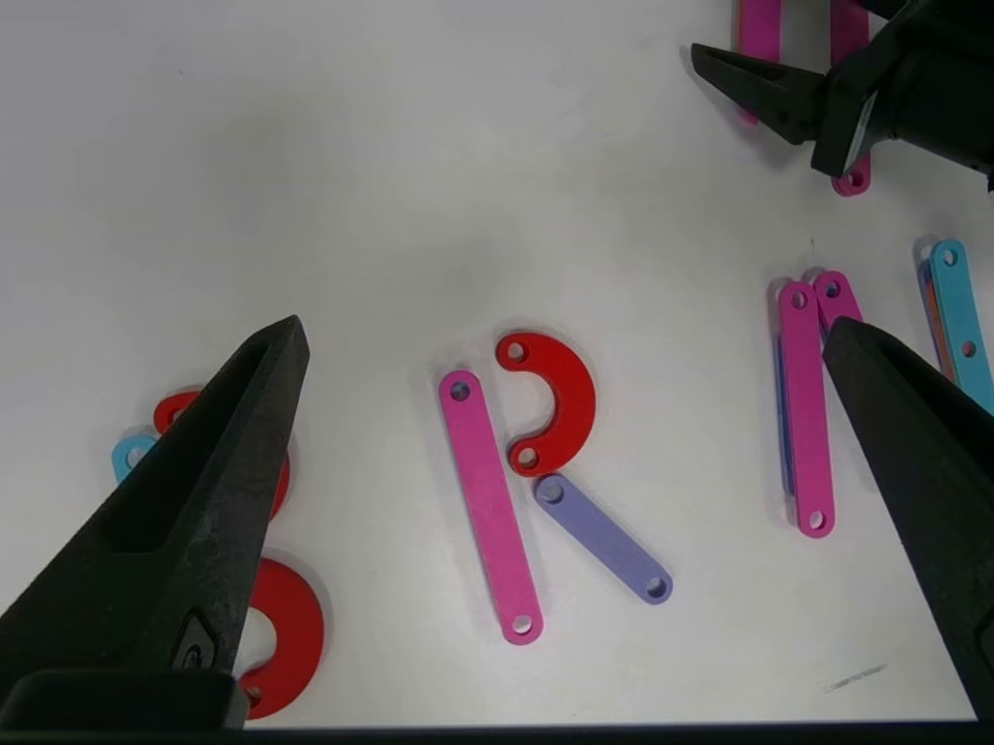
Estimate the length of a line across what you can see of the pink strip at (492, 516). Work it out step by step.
Actual size ≈ 13.1 cm
Endpoints: (455, 372), (525, 642)
Size in pixels = sqrt((525 - 455)^2 + (642 - 372)^2) = 279 px
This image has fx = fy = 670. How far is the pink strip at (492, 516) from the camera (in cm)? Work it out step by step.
Depth = focal length * actual size / size in pixels = 670 * 13.1 / 279 = 31.5 cm
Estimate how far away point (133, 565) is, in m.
0.073
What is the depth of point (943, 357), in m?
0.359
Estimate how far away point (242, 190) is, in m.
0.301
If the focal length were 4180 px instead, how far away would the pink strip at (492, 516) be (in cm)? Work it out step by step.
Depth = focal length * actual size / size in pixels = 4180 * 13.1 / 279 = 196.3 cm
